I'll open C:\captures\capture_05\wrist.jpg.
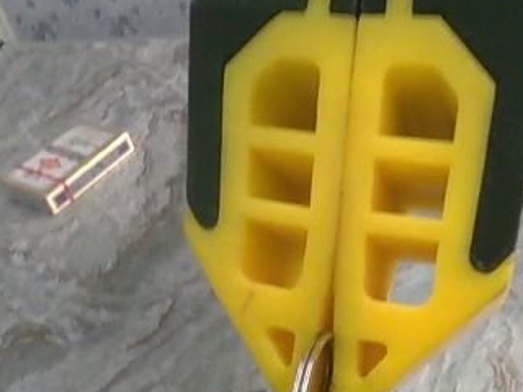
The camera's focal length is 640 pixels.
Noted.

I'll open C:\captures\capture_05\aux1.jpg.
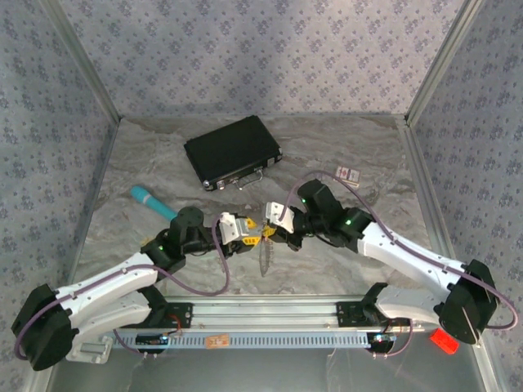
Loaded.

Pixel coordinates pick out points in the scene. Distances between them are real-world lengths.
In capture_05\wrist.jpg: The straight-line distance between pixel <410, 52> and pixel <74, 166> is 0.439 metres.
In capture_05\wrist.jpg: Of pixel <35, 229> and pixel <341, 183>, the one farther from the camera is pixel <35, 229>.
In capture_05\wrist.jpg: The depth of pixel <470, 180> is 0.086 metres.
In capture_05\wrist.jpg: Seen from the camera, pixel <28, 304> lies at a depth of 0.410 metres.
